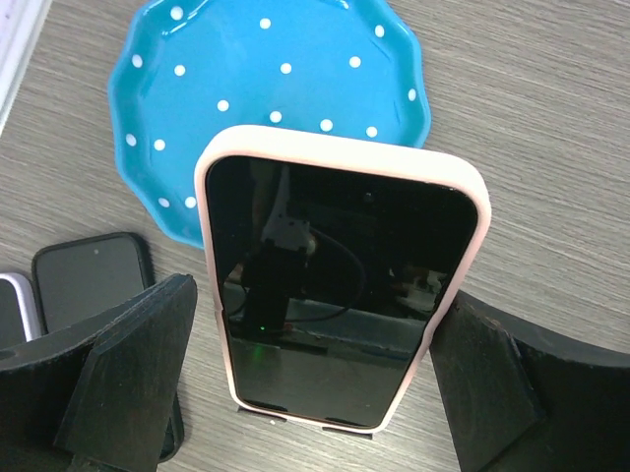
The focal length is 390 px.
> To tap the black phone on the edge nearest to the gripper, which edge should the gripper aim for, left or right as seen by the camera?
Right
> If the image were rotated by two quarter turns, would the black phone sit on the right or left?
Right
